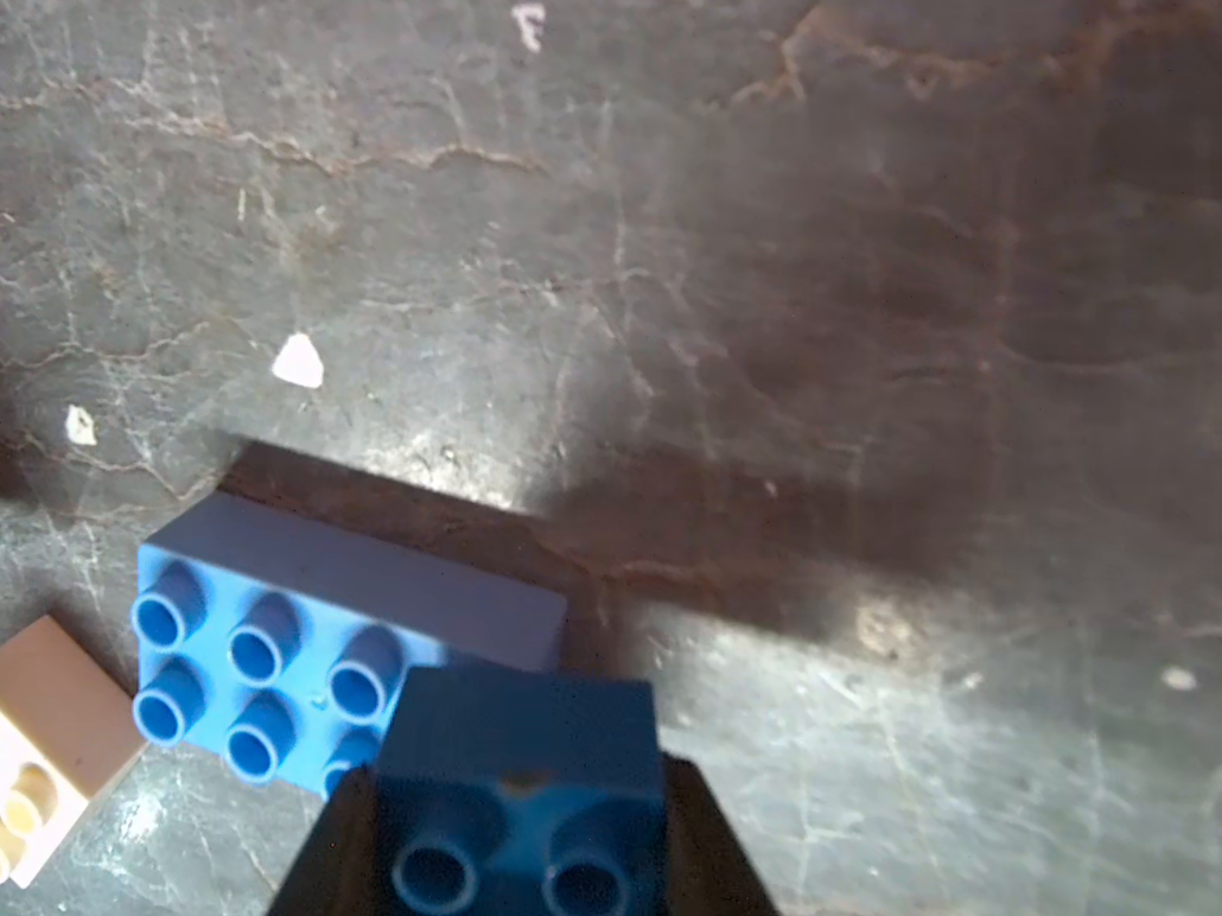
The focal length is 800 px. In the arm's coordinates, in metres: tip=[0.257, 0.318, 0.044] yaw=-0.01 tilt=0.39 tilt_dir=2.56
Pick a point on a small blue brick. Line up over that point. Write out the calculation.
Small blue brick: pixel (520, 852)
Spot straight below the gripper: (503, 821)
Offset right in the image ≈ 0.005 m
Offset up in the image ≈ 0.003 m
Image right, in the arm's axes = (cos(yaw), sin(yaw)) = (cos(-0.01), sin(-0.01)) = (1.000, -0.010)
Image up, in the arm's axes = (-sin(yaw), cos(yaw)) = (0.010, 1.000)
Move = offset right × image right + offset up × image up = 0.005 × (1.000, -0.010) + 0.003 × (0.010, 1.000) = (0.005, 0.003) m
Goal = tip + move = (0.257, 0.318) + (0.005, 0.003) = (0.262, 0.321) m
Length of the move = √(0.005² + 0.003²) = 0.006 m
Lined up already (within 0.02 m)? 0.006 < 0.02, so yes
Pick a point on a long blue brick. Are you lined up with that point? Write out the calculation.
Long blue brick: pixel (310, 628)
Spot straight below the gripper: (503, 821)
Offset right in the image ≈ -0.034 m
Offset up in the image ≈ 0.009 m
Image right, in the arm's axes = (cos(yaw), sin(yaw)) = (cos(-0.01), sin(-0.01)) = (1.000, -0.010)
Image up, in the arm's axes = (-sin(yaw), cos(yaw)) = (0.010, 1.000)
Move = offset right × image right + offset up × image up = -0.034 × (1.000, -0.010) + 0.009 × (0.010, 1.000) = (-0.034, 0.009) m
Goal = tip + move = (0.257, 0.318) + (-0.034, 0.009) = (0.223, 0.327) m
Length of the move = √((-0.034)² + 0.009²) = 0.035 m
Lined up (within 0.02 m)? 0.035 ≥ 0.02, so no
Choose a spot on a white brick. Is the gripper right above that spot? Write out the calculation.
White brick: pixel (16, 752)
Spot straight below the gripper: (503, 821)
Offset right in the image ≈ -0.096 m
Offset up in the image ≈ -0.027 m, after correcting for the viewing angle (in raw pixels, the point is above the landing spot)
Image right, in the arm's axes = (cos(yaw), sin(yaw)) = (cos(-0.01), sin(-0.01)) = (1.000, -0.010)
Image up, in the arm's axes = (-sin(yaw), cos(yaw)) = (0.010, 1.000)
Move = offset right × image right + offset up × image up = -0.096 × (1.000, -0.010) + (-0.027) × (0.010, 1.000) = (-0.096, -0.026) m
Goal = tip + move = (0.257, 0.318) + (-0.096, -0.026) = (0.161, 0.292) m
Length of the move = √((-0.096)² + (-0.026)²) = 0.099 m
Lined up (within 0.02 m)? 0.099 ≥ 0.02, so no
